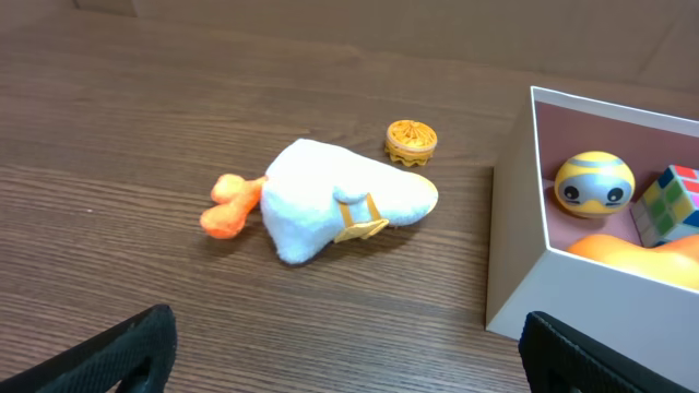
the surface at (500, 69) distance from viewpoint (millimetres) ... 556
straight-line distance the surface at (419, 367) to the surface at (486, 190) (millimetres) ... 190
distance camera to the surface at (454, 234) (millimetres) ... 302
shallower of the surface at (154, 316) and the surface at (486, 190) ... surface at (154, 316)
